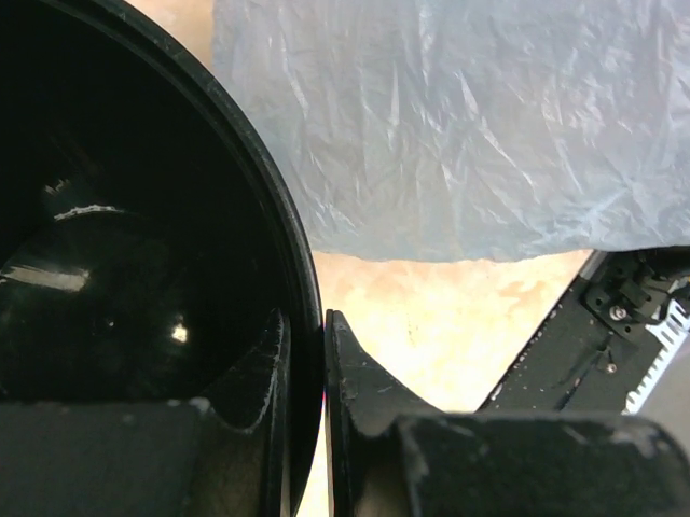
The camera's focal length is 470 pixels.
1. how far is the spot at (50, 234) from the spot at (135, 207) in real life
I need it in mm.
Approximately 47 millimetres.
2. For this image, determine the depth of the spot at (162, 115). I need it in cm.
Depth: 15 centimetres.
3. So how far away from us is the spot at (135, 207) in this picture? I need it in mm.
The spot at (135, 207) sits about 197 millimetres away.
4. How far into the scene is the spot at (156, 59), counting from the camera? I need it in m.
About 0.13 metres from the camera.
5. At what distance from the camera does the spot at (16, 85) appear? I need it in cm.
16 centimetres.
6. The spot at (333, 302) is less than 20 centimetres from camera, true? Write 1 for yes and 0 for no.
0
